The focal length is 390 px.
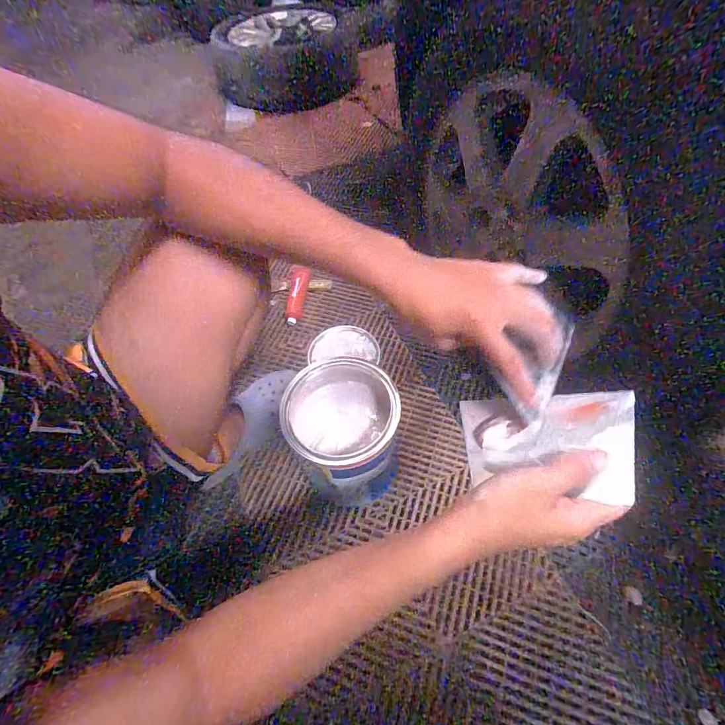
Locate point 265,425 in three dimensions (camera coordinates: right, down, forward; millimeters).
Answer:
(-175, 114, 696)

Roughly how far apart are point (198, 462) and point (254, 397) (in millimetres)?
232

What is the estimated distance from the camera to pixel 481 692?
506mm

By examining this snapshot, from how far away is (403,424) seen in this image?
2.386 feet

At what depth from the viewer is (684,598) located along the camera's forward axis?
1.759 ft

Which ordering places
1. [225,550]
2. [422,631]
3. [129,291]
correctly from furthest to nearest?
1. [225,550]
2. [422,631]
3. [129,291]

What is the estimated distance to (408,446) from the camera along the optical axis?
2.311 ft

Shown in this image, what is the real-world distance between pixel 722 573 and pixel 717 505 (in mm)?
90

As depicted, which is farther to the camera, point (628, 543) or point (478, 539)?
point (628, 543)

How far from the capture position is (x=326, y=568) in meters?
0.32

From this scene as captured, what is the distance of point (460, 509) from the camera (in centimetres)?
29.6

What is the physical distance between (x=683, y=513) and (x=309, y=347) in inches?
27.51

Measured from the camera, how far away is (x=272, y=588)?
1.083ft

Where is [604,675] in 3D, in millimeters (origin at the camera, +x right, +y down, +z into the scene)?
(320, 415, 510)

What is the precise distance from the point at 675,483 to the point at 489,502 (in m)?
0.48

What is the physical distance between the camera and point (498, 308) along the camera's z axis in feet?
1.03

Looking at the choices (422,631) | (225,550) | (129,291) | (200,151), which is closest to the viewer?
(200,151)

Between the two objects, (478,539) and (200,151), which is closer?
(478,539)

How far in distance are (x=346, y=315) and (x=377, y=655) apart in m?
0.62

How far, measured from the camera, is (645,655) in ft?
1.70

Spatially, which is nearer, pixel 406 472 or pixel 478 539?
pixel 478 539

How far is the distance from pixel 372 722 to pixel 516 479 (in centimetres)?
44.0

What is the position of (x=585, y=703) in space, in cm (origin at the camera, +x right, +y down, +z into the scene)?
(28.7, 43.9, 49.7)
